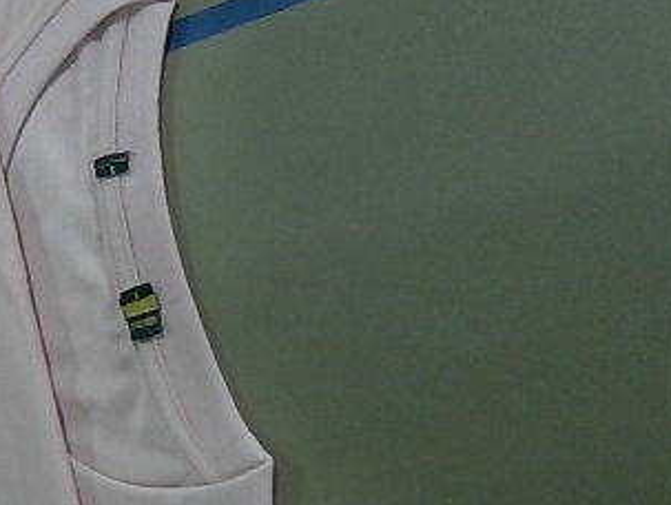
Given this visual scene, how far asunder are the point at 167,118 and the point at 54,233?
0.056 m

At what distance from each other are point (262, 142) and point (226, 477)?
10.4 centimetres

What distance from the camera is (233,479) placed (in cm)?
31.3

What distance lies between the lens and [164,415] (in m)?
0.325

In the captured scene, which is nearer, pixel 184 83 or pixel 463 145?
pixel 463 145

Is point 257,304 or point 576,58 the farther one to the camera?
point 257,304

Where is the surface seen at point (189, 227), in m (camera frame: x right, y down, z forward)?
(-0.047, -0.008, 0.329)

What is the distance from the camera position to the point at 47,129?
351 millimetres

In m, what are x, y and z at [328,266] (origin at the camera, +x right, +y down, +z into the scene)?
(-0.002, 0.004, 0.311)

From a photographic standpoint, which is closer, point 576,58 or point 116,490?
point 576,58

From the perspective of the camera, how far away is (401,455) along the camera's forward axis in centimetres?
29.8

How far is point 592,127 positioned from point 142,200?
0.144 meters

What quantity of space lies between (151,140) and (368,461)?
12.5 cm

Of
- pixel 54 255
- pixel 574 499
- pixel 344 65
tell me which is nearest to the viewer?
pixel 574 499

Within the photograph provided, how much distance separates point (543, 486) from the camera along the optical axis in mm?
283

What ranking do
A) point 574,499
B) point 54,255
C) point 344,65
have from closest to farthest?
point 574,499 → point 344,65 → point 54,255

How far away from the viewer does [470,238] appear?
0.297 meters

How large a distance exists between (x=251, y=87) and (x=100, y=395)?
0.366 feet

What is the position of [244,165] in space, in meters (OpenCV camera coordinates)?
(-0.029, -0.028, 0.323)

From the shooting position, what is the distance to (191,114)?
0.332m

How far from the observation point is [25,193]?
0.352m

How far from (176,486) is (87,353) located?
54 millimetres

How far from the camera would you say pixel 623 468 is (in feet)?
0.907
